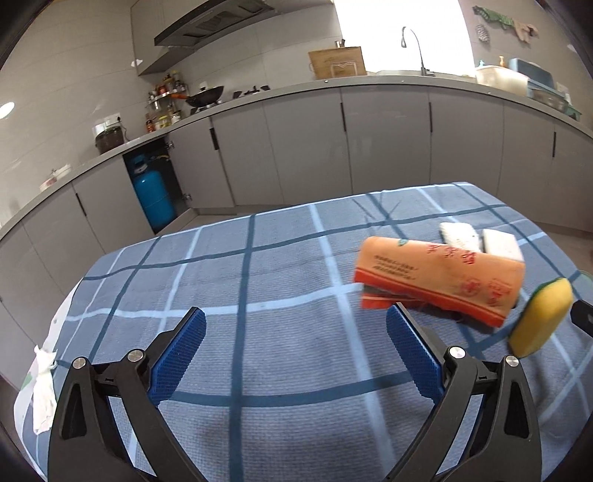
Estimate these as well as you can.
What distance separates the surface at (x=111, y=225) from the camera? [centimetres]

108.9 cm

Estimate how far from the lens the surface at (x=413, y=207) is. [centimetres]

33.5 cm

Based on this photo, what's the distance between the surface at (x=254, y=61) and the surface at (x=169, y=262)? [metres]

1.813 m

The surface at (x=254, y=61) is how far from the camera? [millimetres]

1383 mm

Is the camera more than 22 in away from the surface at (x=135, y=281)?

No

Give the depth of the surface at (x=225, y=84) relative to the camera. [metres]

1.573 m

